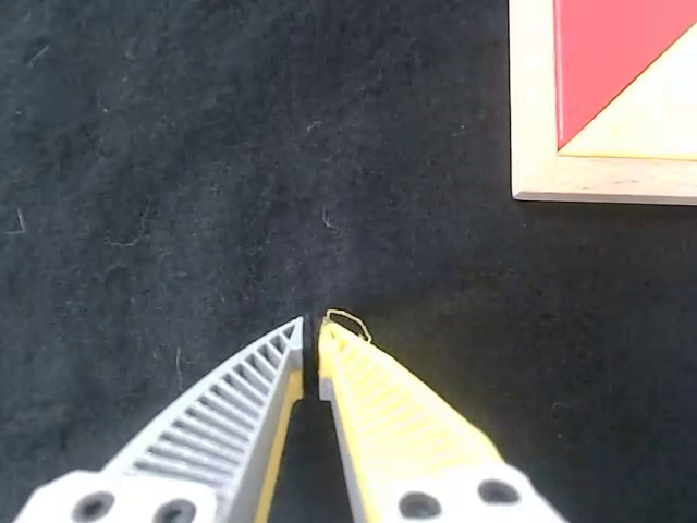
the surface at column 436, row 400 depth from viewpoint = 3.8 in
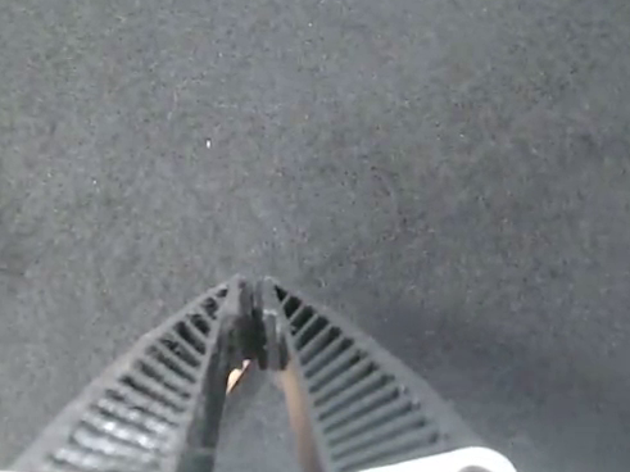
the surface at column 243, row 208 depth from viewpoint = 6.1 in
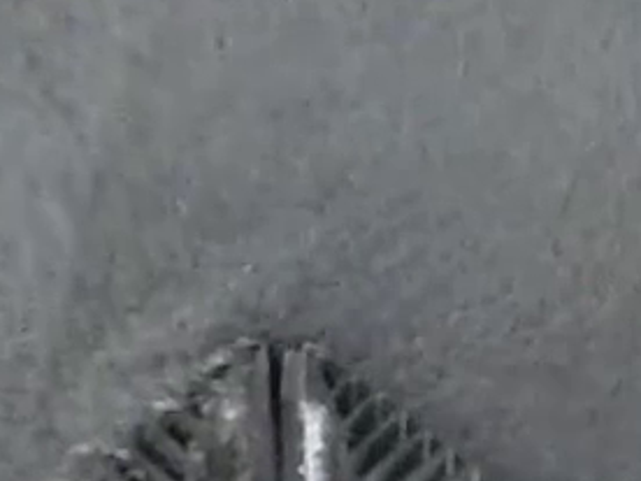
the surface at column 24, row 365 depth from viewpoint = 4.5 in
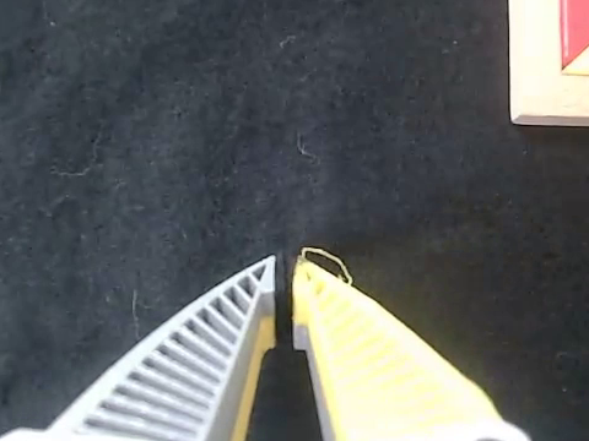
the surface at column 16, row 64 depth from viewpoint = 5.5 in
